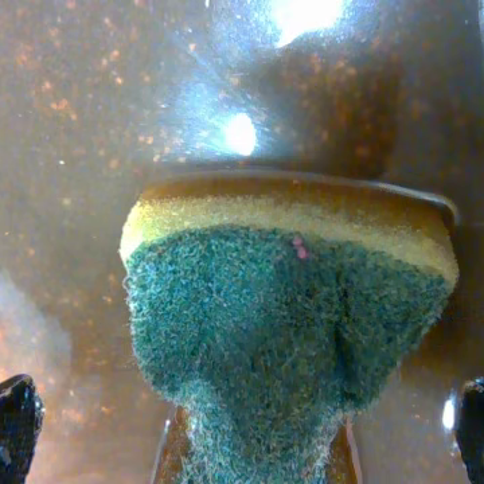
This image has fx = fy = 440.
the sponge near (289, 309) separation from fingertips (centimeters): 3.1
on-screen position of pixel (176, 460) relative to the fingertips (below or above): below
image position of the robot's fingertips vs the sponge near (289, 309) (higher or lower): lower
